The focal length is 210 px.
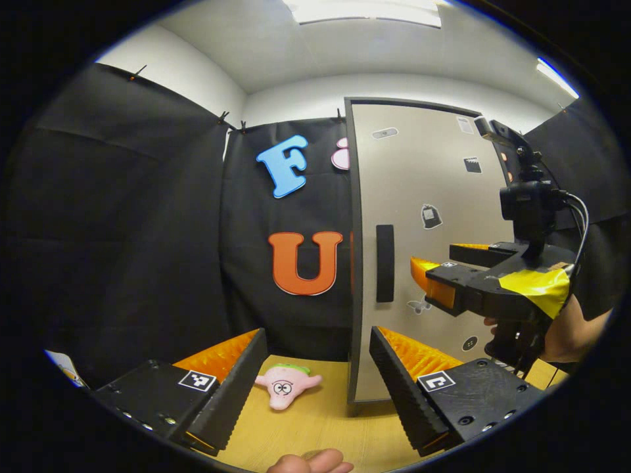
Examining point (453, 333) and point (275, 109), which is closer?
point (453, 333)

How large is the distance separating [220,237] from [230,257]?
0.123 m

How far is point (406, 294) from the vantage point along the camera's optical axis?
35.7 centimetres

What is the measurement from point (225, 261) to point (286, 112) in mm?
1393

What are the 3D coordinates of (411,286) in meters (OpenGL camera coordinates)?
(0.179, -0.108, -0.356)

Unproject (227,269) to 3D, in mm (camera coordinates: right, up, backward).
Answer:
(-422, -174, -928)

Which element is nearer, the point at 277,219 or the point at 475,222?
the point at 475,222

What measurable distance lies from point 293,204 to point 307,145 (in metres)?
0.388

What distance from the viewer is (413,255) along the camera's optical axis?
36.3 centimetres

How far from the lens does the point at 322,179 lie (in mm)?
956

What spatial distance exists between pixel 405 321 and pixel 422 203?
0.873 feet

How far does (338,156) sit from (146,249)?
97.3 centimetres

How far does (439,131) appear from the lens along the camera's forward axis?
37.4cm

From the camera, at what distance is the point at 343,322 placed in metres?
0.810

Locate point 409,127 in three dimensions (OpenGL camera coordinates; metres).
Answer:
(0.213, 0.286, -0.387)

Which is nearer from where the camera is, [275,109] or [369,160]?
[369,160]

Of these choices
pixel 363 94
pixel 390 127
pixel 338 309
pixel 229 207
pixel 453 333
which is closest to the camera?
pixel 453 333

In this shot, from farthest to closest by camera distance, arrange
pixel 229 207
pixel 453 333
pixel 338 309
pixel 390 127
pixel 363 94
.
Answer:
pixel 363 94
pixel 229 207
pixel 338 309
pixel 390 127
pixel 453 333

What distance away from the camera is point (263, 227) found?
3.092 feet

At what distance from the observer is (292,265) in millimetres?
880

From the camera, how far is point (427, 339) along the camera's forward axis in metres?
0.341

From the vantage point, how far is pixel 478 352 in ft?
1.024

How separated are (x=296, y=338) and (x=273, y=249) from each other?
1.554ft
